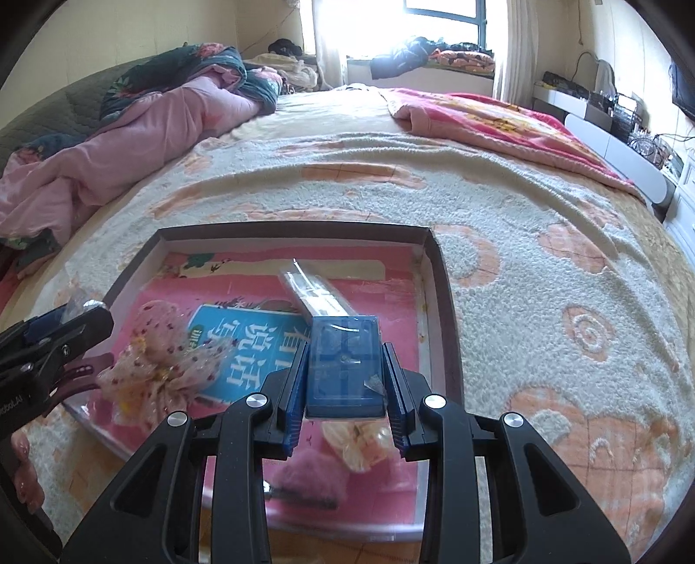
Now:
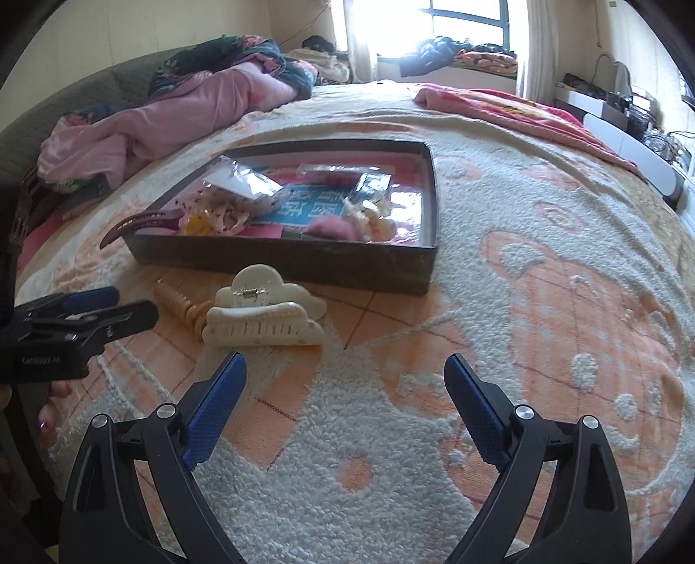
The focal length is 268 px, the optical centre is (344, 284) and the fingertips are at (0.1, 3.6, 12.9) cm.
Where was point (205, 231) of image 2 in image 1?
[140, 416]
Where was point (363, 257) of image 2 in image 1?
[354, 535]
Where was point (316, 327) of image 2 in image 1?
out of view
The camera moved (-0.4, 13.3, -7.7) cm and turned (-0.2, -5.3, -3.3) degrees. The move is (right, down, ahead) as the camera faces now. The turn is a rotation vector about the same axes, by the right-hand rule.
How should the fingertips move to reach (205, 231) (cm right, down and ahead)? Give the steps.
In image 1: (140, 416)
Lens distortion: too large to triangulate
Depth by eye ≈ 23.1 cm
Right of the camera ≈ -13.5 cm
Down from the camera ≈ -5.2 cm
From the fingertips = (right, down, depth) - fingertips = (-13.5, -5.2, 23.1) - (0.1, 3.6, 12.9) = (-13.6, -8.8, 10.2) cm
Would the fingertips close on that exact spot? no
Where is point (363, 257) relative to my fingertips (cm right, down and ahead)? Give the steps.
In image 1: (354, 535)
Lens distortion: too large to triangulate
Depth by eye ≈ 15.7 cm
Right of the camera = (x - centre x) × depth / focal length = (363 - 344) × 15.7 / 268 = 1.1 cm
Down from the camera = (y - centre y) × depth / focal length = (257 - 284) × 15.7 / 268 = -1.6 cm
From the fingertips = (right, down, depth) - fingertips = (1.1, -1.6, 15.7) - (0.1, 3.6, 12.9) = (1.0, -5.2, 2.8) cm
Would the fingertips close on that exact spot? no
